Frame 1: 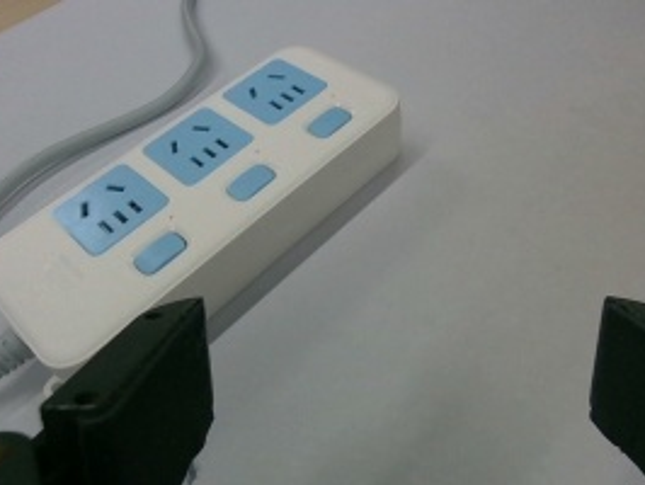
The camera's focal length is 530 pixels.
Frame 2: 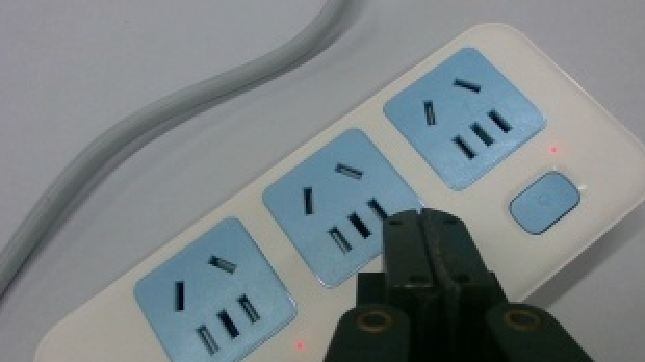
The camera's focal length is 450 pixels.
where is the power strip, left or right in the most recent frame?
right
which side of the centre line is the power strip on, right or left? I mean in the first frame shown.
left
